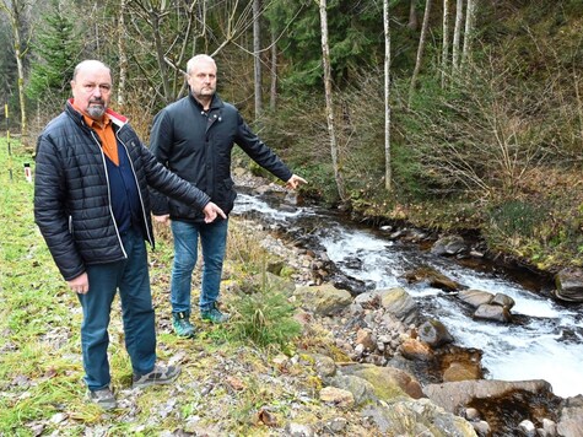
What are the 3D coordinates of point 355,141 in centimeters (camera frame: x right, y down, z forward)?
(195, -236, 1451)

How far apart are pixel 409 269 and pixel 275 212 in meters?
5.40

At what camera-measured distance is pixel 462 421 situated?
13.7 feet

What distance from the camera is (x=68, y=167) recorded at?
257 cm

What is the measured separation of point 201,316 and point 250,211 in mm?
9567

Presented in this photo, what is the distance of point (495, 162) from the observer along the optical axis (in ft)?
35.8

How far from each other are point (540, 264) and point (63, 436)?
876 cm

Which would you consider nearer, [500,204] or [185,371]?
[185,371]

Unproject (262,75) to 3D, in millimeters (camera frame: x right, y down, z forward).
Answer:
(-1570, -7521, 24466)

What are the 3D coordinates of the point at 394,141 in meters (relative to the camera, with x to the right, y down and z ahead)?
(2.92, -2.19, 13.51)

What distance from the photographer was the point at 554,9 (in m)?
16.0

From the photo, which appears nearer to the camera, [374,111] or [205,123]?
[205,123]

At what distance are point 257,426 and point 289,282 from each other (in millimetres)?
4153

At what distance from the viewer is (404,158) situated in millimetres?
12358

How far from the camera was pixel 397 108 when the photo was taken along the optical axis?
13.4m

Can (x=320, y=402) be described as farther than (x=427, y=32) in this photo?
No

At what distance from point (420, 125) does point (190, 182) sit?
915cm

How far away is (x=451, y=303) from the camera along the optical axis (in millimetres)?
8011

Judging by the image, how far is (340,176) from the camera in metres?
13.9

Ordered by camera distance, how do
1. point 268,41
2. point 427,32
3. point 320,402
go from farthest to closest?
point 268,41 > point 427,32 > point 320,402

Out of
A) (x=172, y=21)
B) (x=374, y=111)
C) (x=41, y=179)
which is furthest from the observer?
(x=374, y=111)

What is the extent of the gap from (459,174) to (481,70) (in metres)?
2.50

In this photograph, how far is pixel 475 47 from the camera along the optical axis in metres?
14.1
